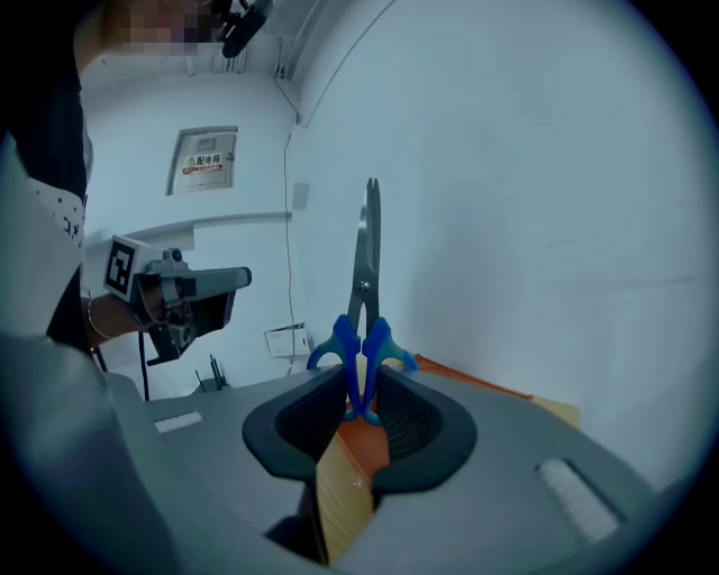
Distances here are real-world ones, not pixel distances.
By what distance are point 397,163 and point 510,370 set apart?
586 millimetres

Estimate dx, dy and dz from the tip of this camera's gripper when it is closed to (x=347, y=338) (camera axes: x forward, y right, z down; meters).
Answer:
(0.001, -0.002, -0.017)

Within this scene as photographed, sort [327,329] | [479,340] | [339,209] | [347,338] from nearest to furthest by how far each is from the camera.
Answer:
[347,338] → [479,340] → [339,209] → [327,329]

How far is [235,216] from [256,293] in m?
0.55

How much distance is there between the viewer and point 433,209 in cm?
36.6

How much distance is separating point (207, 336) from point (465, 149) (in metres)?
1.51

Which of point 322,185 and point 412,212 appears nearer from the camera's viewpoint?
point 412,212

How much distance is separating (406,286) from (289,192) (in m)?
1.11

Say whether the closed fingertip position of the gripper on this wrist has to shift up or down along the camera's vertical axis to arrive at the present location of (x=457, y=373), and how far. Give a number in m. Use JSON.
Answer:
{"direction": "down", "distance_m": 0.112}

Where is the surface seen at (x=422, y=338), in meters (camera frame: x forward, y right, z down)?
(0.450, 0.175, 0.155)

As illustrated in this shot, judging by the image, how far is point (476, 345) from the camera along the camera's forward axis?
32.0 centimetres

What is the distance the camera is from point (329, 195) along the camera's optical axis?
794mm

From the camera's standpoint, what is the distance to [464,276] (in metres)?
0.33

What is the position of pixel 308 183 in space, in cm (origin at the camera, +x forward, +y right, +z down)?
(100.8, -35.2, -67.2)

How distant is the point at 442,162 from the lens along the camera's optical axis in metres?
0.32

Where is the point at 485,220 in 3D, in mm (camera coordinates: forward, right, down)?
(272, 241, -122)

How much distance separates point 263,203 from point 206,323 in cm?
114.1

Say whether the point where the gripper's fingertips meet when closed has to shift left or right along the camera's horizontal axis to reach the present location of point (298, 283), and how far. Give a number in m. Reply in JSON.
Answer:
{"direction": "left", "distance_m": 0.450}

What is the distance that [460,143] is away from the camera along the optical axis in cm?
26.8

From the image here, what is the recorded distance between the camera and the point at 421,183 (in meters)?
0.37

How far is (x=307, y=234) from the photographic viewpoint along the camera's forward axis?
3.504 ft

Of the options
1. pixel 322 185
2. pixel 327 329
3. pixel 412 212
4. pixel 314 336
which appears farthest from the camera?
pixel 314 336

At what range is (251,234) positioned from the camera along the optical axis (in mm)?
1016

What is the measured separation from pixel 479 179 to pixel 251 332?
1353 mm

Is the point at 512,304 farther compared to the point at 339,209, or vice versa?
the point at 339,209

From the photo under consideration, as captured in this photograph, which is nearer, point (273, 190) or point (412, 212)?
point (412, 212)

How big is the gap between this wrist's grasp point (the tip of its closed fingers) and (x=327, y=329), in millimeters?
975
